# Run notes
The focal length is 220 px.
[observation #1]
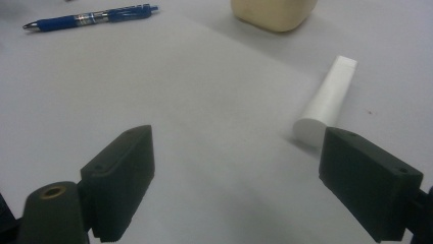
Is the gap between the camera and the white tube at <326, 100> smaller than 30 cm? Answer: Yes.
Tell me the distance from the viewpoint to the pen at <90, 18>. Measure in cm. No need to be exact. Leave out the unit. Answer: 25
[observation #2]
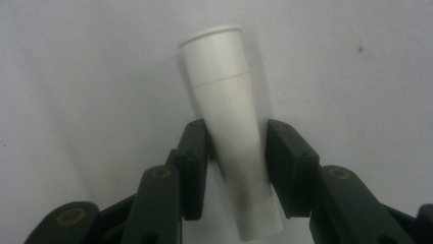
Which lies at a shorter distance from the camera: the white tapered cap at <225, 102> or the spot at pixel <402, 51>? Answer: white tapered cap at <225, 102>
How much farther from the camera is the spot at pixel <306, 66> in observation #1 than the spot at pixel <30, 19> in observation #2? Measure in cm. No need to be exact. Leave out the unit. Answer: 11
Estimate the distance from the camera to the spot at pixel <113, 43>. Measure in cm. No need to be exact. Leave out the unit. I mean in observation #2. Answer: 11
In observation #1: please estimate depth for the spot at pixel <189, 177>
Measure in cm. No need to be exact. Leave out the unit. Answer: 15
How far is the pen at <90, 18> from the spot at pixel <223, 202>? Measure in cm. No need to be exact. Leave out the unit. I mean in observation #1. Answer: 25
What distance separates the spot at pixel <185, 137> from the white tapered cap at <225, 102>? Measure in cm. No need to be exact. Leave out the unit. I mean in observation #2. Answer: 2
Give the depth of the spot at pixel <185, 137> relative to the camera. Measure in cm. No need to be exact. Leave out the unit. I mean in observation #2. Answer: 8
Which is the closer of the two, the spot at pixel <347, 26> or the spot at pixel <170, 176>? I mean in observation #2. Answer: spot at pixel <170, 176>
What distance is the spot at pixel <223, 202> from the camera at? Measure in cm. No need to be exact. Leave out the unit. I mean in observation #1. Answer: 14
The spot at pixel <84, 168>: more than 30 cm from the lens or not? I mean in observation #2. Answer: No.
